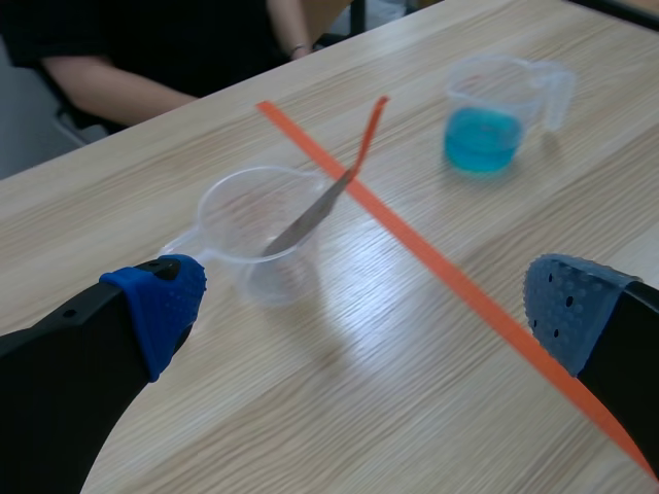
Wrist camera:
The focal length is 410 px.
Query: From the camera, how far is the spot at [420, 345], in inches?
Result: 12.4 inches.
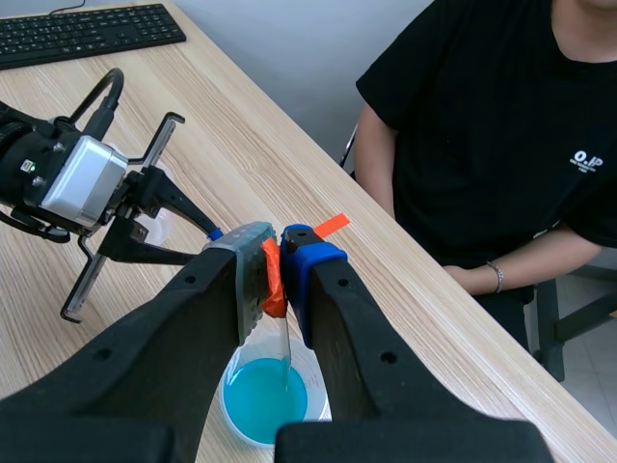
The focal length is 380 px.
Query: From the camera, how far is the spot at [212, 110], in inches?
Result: 24.8 inches.
